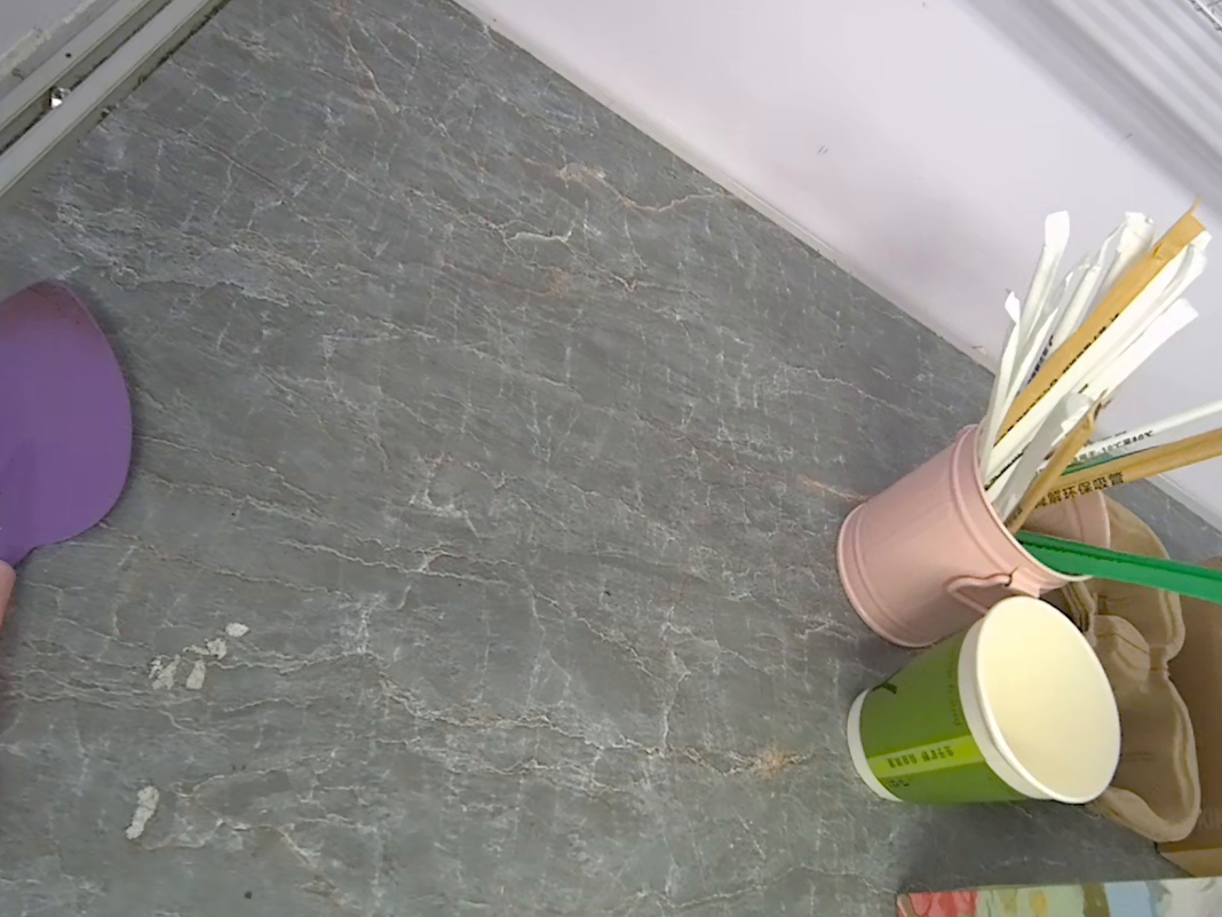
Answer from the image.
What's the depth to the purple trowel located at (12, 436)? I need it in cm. 29.7 cm
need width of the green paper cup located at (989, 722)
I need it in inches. 3.1 in
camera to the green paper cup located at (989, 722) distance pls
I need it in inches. 13.1 in
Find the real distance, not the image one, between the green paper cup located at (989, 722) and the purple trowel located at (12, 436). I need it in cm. 40.8 cm
